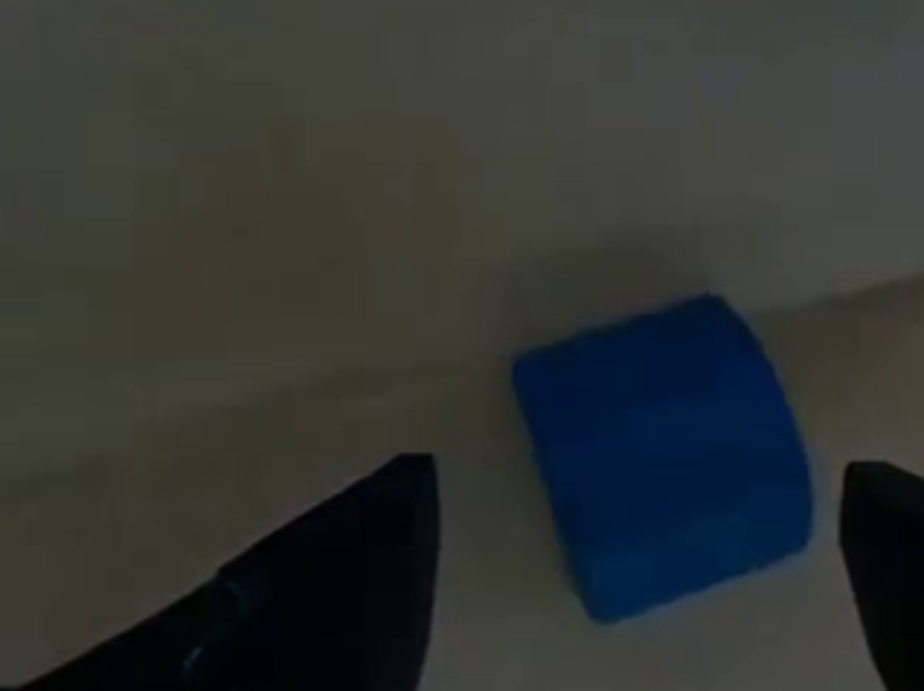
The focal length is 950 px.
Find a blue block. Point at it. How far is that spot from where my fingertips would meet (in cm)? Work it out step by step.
Where the fingertips would meet: pixel (655, 494), depth ≈ 10.9 cm
Blue block: pixel (652, 396), depth ≈ 12.1 cm
Ahead = object depth - fingertip depth = 12.1 - 10.9 = 1.2 cm
Right of the fingertips ≈ 0.1 cm
Down from the fingertips ≈ -1.0 cm
Straight-line distance = √(ahead² + right² + down²) = √(1.2² + 0.1² + (-1.0)²) = 1.6 cm
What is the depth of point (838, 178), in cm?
13.6
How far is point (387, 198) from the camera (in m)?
0.123
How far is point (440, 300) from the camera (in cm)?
12.7
